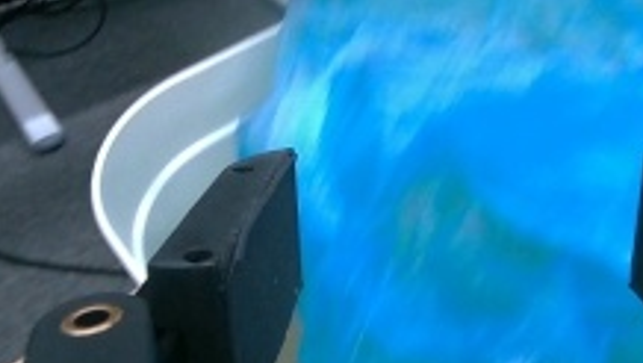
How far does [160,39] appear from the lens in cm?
179.8

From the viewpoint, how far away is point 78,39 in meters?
1.818

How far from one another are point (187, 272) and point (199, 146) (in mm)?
108

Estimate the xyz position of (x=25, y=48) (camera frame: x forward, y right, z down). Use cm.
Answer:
(180.1, -77.8, -35.4)

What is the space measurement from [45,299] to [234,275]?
128.5cm

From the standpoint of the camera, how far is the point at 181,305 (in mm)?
73

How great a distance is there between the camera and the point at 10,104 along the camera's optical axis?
159.7 centimetres

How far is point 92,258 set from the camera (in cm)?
129.9

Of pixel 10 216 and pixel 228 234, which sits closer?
pixel 228 234

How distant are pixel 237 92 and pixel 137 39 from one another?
1.731m

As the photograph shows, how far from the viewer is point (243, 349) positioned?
7.6 cm

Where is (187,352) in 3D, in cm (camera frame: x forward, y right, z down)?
(7.4, -1.4, 1.9)

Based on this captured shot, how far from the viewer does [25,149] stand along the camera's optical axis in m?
1.528

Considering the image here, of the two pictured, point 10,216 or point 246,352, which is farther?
point 10,216

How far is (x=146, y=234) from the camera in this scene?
0.161 meters

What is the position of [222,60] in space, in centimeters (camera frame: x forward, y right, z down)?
(17.0, -2.5, -3.1)

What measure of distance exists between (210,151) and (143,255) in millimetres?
36

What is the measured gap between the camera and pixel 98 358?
65mm

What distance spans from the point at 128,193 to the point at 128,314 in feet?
0.294

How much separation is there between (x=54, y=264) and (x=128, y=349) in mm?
1333
